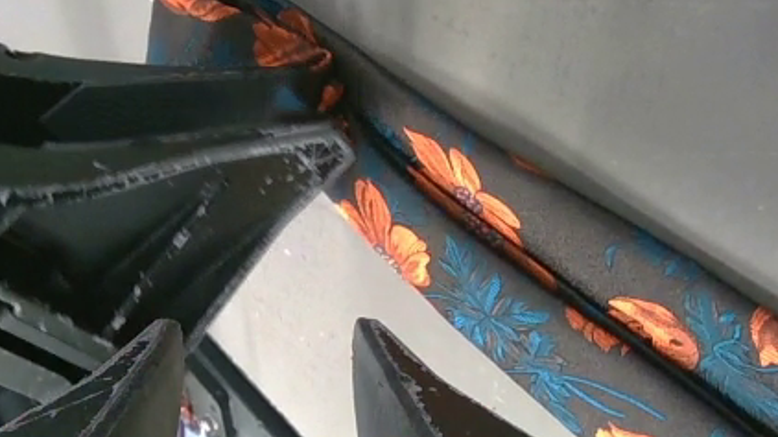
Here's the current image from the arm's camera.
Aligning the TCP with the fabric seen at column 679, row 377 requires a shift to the right.
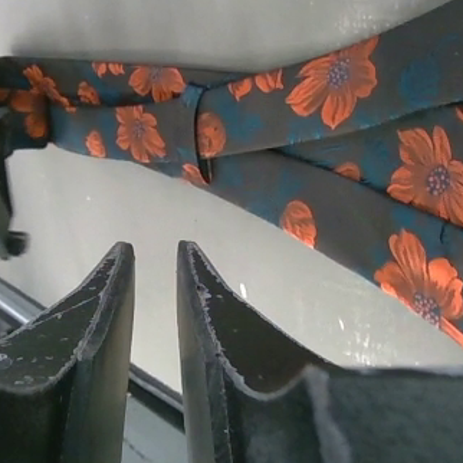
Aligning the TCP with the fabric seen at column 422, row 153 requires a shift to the right.
